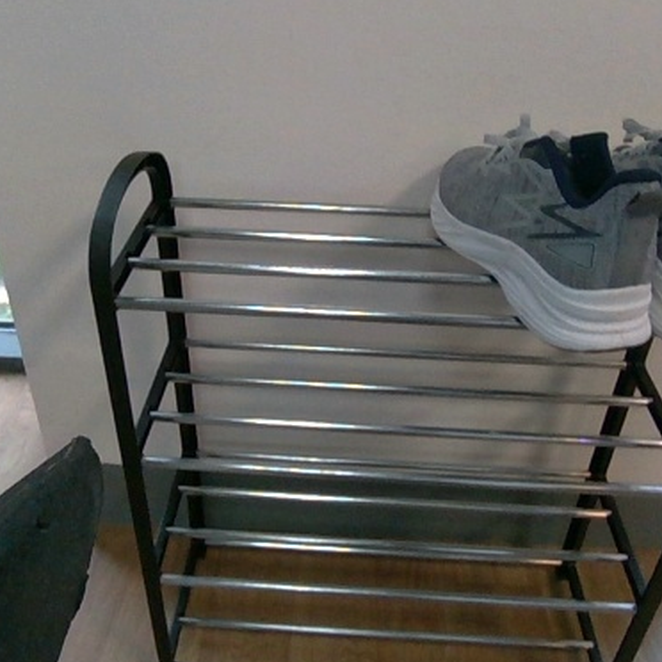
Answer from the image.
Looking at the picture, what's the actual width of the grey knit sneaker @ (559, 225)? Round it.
15 centimetres
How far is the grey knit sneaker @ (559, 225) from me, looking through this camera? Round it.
40 centimetres
